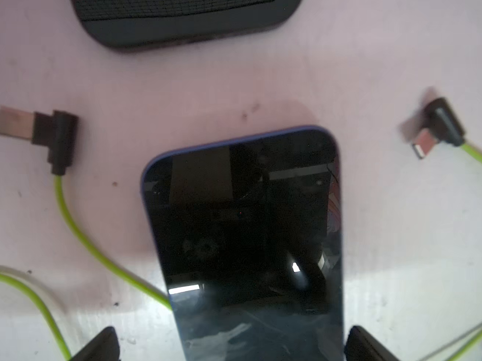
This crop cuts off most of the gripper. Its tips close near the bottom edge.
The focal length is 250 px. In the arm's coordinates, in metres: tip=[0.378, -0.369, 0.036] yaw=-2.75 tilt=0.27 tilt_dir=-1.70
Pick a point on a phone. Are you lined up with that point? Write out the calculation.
Phone: pixel (242, 199)
Spot straight below the gripper: (227, 319)
Offset right in the picture ≈ 0.006 m
Offset up in the picture ≈ 0.051 m
Picture right, in the arm's axes = (cos(yaw), sin(yaw)) = (cos(-2.75), sin(-2.75)) = (-0.924, -0.382)
Picture up, in the arm's axes = (-sin(yaw), cos(yaw)) = (0.382, -0.924)
Move = offset right * picture right + offset up * picture up = 0.006 * (-0.924, -0.382) + 0.051 * (0.382, -0.924) = (0.014, -0.049) m
Goal = tip + move = (0.378, -0.369) + (0.014, -0.049) = (0.392, -0.418) m
Distance to move = sqrt(0.014^2 + (-0.049)^2) = 0.051 m
Lined up (within 0.02 m)? 0.051 >= 0.02, so no
